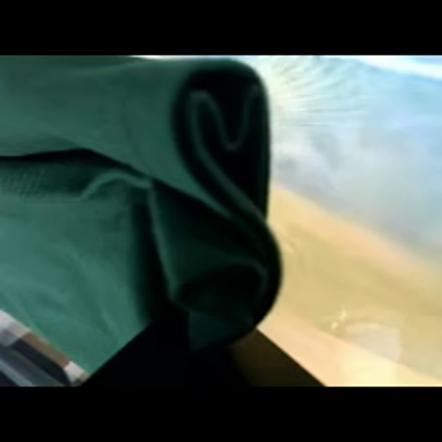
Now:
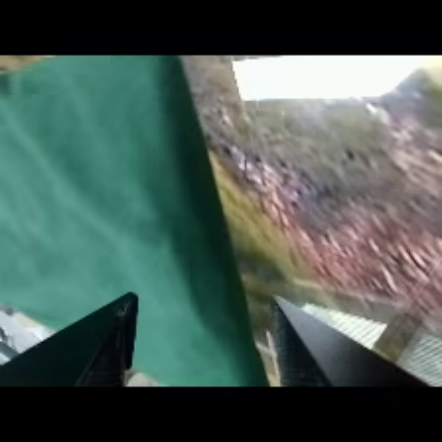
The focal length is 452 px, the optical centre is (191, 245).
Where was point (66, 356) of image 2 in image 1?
on the gripper
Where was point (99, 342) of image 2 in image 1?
on the gripper
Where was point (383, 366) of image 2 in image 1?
on the gripper
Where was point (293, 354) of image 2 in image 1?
on the gripper
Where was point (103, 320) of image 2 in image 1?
on the gripper
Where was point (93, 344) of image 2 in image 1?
on the gripper
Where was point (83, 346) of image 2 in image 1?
on the gripper
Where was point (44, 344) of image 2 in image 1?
on the gripper
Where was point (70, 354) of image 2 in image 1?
on the gripper
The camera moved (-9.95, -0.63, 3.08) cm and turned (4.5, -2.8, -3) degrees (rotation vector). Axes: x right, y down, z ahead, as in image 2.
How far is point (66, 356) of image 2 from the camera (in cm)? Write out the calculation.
Match in image 1: it moves with the camera, so can't triangulate
Depth by eye ≈ 13.1 cm
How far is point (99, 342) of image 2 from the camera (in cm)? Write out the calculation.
Match in image 1: it moves with the camera, so can't triangulate
Depth by eye ≈ 14.7 cm
